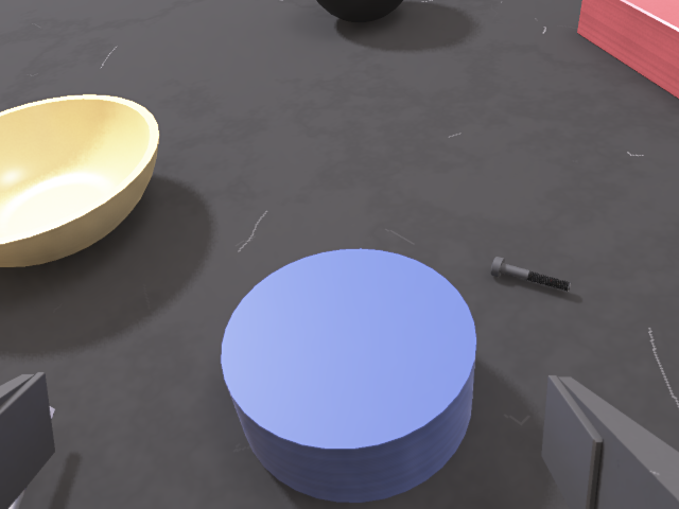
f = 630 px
(1) How far from the camera would you say the bowl at pixel <29, 181> is? Measure in cm.
Solution: 23.8 centimetres.
(2) camera distance: the bolt at pixel <526, 275> less than the cap at pixel <352, 373>? Answer yes or no.
Solution: No.
(3) does pixel <333, 91> exceed 67 centimetres in distance from the camera
Answer yes or no.
Solution: No.
